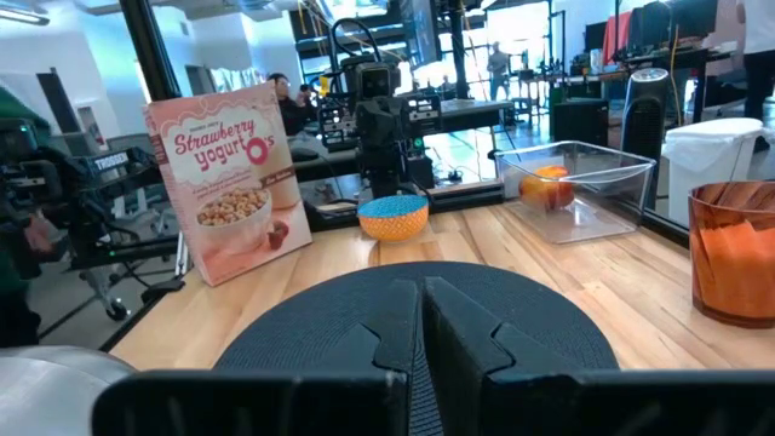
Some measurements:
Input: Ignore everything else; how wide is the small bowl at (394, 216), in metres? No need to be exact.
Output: ~0.11m
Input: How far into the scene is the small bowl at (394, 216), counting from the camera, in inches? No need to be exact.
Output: ~24in
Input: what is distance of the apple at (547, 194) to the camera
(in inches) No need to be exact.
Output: ~22in
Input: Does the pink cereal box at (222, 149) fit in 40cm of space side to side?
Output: yes
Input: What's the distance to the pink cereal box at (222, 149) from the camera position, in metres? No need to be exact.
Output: ~0.58m
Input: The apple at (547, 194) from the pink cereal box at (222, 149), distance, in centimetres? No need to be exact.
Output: ~48cm
